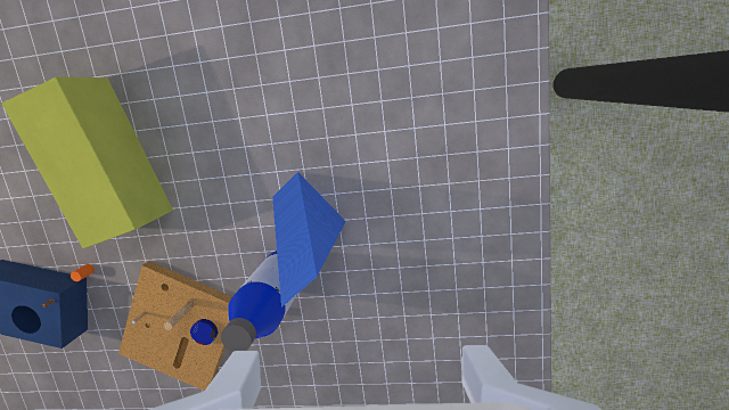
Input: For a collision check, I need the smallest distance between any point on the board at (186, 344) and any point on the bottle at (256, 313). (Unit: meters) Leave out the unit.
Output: 0.049
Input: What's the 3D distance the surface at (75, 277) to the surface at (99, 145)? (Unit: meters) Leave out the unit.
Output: 0.212
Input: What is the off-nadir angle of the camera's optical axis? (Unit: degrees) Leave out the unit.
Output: 17
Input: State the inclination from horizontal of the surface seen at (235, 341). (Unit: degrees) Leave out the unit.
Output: 0
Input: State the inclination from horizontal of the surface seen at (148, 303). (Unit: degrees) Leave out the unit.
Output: 0
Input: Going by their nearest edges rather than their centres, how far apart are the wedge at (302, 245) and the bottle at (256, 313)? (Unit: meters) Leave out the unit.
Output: 0.031
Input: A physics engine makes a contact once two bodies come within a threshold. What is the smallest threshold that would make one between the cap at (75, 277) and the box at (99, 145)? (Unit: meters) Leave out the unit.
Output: 0.084
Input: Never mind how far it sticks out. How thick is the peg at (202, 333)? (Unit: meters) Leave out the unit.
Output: 0.034
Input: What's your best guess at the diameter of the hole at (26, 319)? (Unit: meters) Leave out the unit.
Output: 0.042
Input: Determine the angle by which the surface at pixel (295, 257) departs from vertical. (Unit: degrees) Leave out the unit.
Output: 28
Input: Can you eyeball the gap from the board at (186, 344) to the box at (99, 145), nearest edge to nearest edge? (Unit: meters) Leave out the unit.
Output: 0.052
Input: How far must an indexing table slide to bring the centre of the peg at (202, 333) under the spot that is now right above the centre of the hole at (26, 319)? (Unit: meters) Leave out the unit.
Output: 0.234
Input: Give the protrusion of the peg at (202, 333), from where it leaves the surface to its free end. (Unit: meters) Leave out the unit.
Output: 0.009
